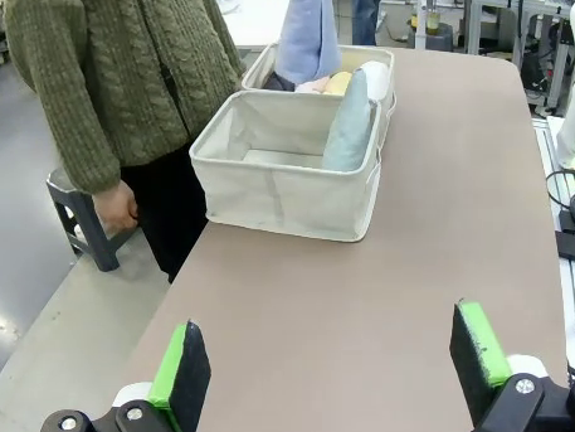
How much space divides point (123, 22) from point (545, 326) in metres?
0.797

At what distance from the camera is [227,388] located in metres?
0.550

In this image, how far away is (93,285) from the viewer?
1724mm

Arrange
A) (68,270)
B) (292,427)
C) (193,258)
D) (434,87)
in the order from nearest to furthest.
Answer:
(292,427) < (193,258) < (434,87) < (68,270)

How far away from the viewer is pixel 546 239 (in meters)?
0.741

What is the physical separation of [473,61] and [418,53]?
17.7cm

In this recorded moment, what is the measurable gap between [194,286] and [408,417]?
13.87 inches

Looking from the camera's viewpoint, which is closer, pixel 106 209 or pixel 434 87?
pixel 106 209

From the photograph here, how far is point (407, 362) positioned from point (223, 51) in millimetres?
634

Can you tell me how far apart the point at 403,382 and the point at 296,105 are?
492 millimetres

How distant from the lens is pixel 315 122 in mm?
805

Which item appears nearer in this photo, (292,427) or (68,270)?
(292,427)

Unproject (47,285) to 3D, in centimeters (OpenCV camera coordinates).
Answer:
(-102.5, 30.5, 175.7)

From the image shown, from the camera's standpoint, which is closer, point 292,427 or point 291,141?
point 292,427

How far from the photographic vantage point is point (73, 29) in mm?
578

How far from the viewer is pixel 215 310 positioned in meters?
0.633

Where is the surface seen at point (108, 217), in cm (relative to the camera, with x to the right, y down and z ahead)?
(-29.2, 0.4, 71.0)

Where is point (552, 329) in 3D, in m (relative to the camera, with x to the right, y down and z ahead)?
(0.408, 0.177, 0.608)

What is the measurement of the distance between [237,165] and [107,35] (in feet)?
0.940

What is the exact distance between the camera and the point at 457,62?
1246 millimetres

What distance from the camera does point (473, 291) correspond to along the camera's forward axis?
2.180 ft

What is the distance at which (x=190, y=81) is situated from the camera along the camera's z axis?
2.452 ft

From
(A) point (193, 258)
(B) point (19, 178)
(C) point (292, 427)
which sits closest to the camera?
(C) point (292, 427)
